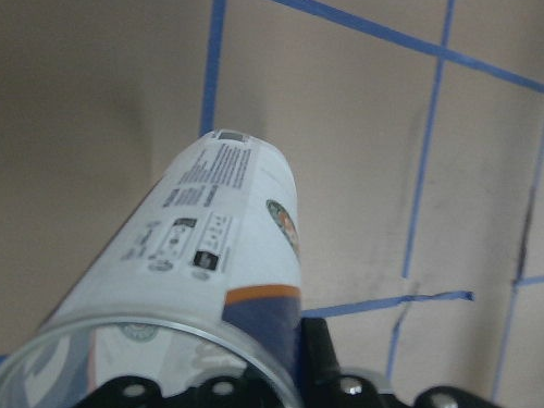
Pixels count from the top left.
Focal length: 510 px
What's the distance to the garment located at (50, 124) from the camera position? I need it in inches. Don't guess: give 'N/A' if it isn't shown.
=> N/A
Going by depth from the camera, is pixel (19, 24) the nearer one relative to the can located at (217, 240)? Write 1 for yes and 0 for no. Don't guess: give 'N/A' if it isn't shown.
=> 0
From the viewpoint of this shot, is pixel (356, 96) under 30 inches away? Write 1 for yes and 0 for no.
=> 1
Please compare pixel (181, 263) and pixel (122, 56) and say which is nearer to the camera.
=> Pixel (181, 263)
